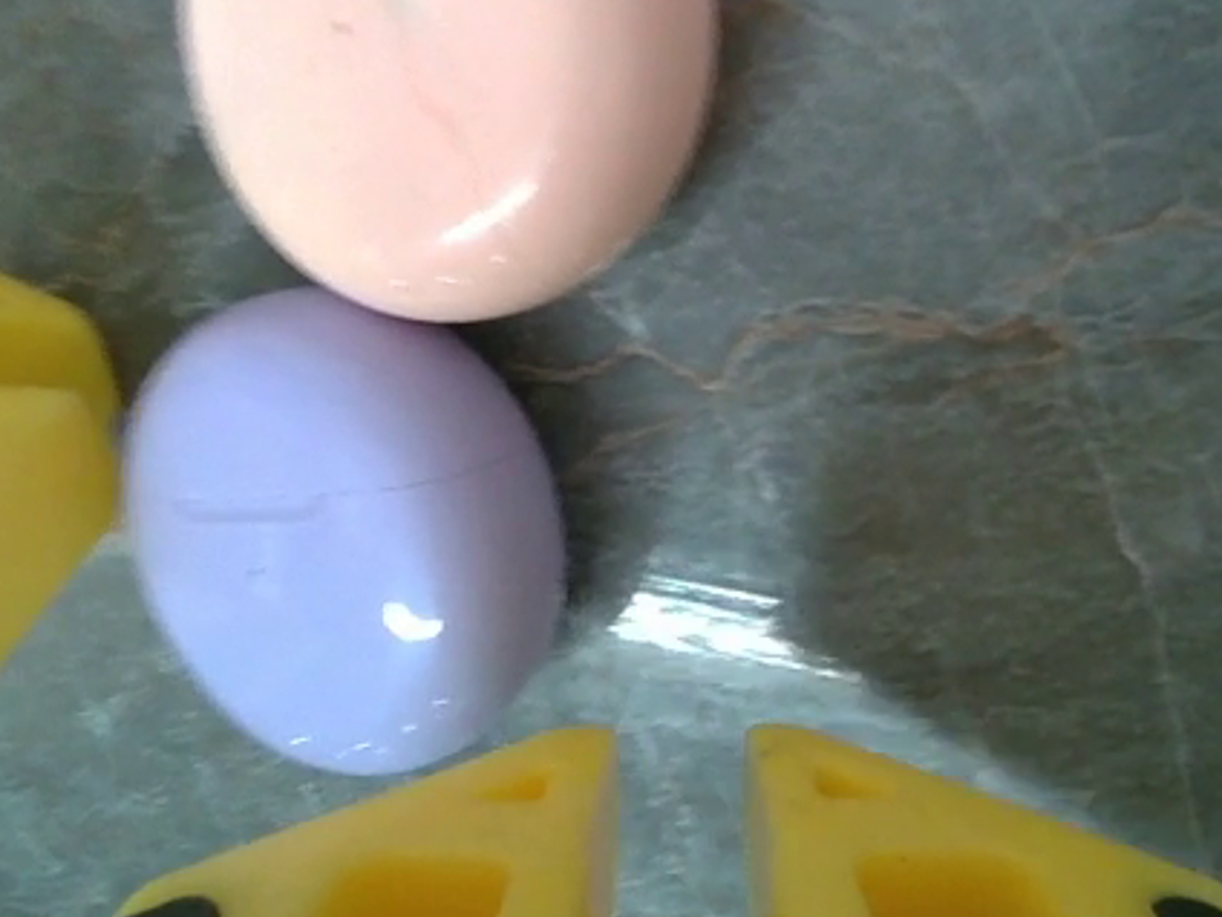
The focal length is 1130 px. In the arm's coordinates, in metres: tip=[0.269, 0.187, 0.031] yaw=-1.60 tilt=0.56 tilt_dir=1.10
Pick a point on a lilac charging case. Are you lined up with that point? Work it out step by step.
Lilac charging case: pixel (341, 497)
Going straight down, the gripper lands at: (766, 686)
Gap right in the image: about -0.032 m
Gap up in the image: about 0.020 m
Image right, in the arm's axes = (cos(yaw), sin(yaw)) = (cos(-1.60), sin(-1.60)) = (-0.029, -1.000)
Image up, in the arm's axes = (-sin(yaw), cos(yaw)) = (1.000, -0.029)
Move = gap right * image right + gap up * image up = -0.032 * (-0.029, -1.000) + 0.020 * (1.000, -0.029) = (0.021, 0.031) m
Target = tip + move = (0.269, 0.187) + (0.021, 0.031) = (0.290, 0.218) m
Length of the move = sqrt(0.021^2 + 0.031^2) = 0.037 m
Lined up (within 0.02 m)? 0.037 >= 0.02, so no
